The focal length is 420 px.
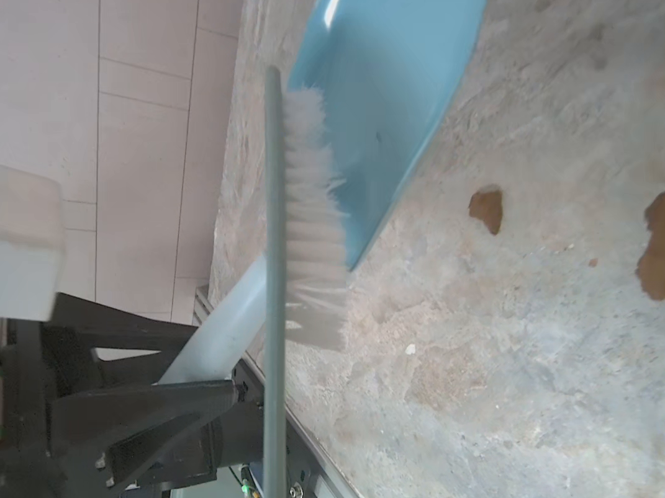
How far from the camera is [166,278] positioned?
0.66m

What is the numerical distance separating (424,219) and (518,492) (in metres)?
0.16

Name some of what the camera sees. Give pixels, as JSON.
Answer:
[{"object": "brush", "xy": [272, 311]}]

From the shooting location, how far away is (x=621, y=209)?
20.7 cm

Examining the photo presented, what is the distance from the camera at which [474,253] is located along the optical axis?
265 mm

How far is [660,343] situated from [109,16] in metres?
0.63

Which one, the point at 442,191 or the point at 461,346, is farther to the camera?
the point at 442,191

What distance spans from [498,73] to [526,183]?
62 mm

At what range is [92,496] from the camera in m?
0.16

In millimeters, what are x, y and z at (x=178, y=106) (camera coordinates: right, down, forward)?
(-225, -188, 609)

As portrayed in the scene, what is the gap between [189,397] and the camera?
17.9 centimetres

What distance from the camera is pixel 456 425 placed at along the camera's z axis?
0.861 ft

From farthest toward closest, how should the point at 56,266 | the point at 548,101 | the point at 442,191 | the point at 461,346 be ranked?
the point at 442,191 → the point at 461,346 → the point at 548,101 → the point at 56,266

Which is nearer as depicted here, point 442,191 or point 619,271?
point 619,271

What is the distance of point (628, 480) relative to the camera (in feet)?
0.62

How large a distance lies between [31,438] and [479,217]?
0.807 feet

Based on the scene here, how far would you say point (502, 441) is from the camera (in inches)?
9.38

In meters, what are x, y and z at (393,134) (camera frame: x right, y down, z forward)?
(0.015, -0.028, 0.125)
